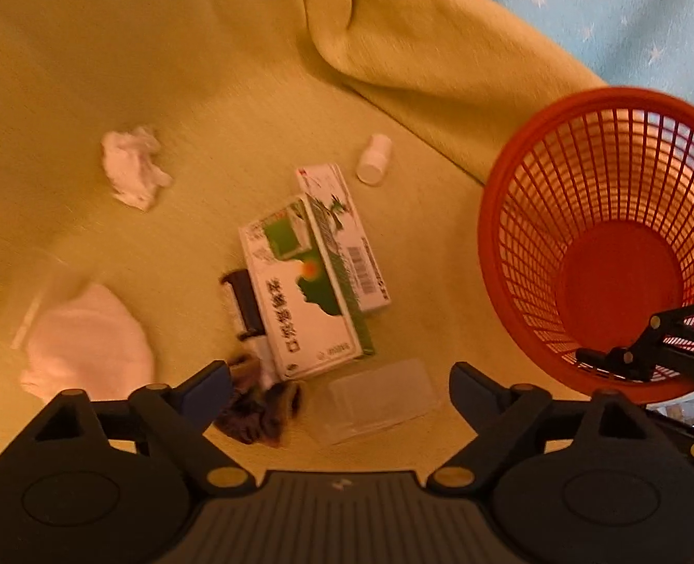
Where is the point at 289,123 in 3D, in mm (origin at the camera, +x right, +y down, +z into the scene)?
(-57, -156, 355)

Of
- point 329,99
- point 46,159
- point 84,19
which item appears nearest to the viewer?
point 84,19

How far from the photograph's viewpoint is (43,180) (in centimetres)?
20.9

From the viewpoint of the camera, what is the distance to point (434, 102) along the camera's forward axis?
0.37 m

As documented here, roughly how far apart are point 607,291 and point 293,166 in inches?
12.78

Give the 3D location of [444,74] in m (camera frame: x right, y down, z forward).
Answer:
(0.094, -0.201, 0.325)

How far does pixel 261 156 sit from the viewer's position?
32.9 centimetres

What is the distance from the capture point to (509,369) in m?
0.31

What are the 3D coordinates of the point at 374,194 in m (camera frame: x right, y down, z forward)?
(0.025, -0.080, 0.345)

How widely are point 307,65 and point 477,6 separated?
0.20 metres

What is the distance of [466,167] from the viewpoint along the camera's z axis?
392mm

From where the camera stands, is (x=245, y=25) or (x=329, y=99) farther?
(x=329, y=99)

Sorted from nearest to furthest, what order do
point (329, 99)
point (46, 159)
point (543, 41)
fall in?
point (46, 159)
point (543, 41)
point (329, 99)

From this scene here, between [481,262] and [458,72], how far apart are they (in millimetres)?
192

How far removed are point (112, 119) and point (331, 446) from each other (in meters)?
0.29

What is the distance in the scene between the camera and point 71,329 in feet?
0.70

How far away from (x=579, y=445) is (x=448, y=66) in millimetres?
354

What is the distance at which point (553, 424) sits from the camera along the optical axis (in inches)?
3.17

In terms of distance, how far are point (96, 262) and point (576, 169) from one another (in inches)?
15.92

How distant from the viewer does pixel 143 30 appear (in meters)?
0.20

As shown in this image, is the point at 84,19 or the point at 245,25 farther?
the point at 245,25

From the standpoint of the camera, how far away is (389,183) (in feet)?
1.17

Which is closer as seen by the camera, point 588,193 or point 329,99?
point 588,193
